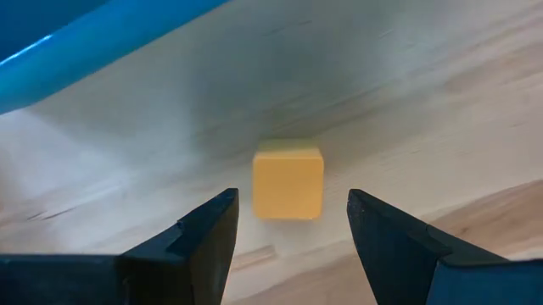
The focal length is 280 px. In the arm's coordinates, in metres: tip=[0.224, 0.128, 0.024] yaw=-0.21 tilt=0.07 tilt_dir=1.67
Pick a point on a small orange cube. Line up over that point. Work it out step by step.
Small orange cube: at (288, 181)
Going straight down, the gripper lands at: (297, 193)
Error right in the image ≈ -0.004 m
Error up in the image ≈ 0.005 m
Image right, in the arm's axes = (cos(yaw), sin(yaw)) = (cos(-0.21), sin(-0.21)) = (0.978, -0.208)
Image up, in the arm's axes = (-sin(yaw), cos(yaw)) = (0.208, 0.978)
Move = error right × image right + error up × image up = -0.004 × (0.978, -0.208) + 0.005 × (0.208, 0.978) = (-0.003, 0.006) m
New position = tip + move = (0.224, 0.128) + (-0.003, 0.006) = (0.221, 0.134) m
Length of the move = √((-0.003)² + 0.006²) = 0.007 m
Lined up to begin with (within 0.02 m)? 0.007 < 0.02, so yes
